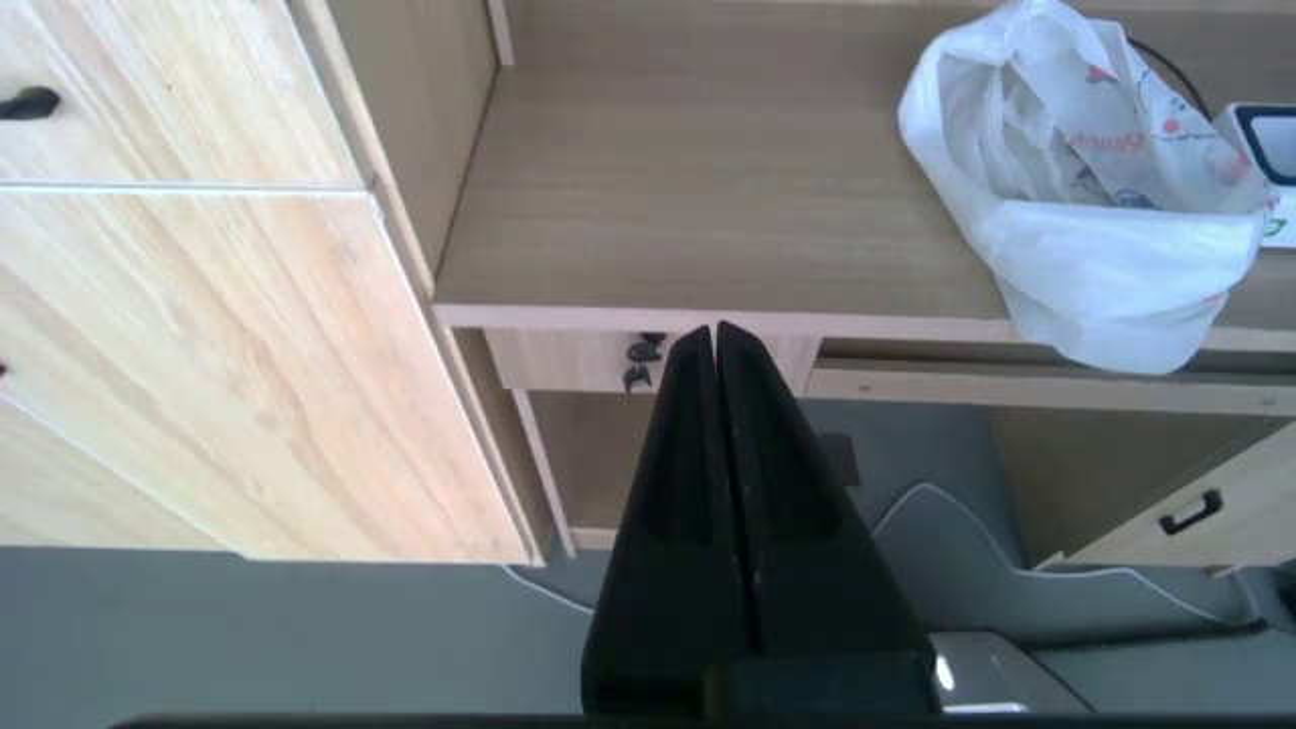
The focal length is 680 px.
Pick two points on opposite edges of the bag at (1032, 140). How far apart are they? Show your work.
Real size ≈ 31.8 cm
Opposite edges: (936, 39), (1208, 325)
Size in pixels = √((1208 - 936)² + (325 - 39)²) = 395 px
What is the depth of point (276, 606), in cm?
106.0
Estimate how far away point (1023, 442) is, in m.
1.09
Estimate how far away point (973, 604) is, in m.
1.05
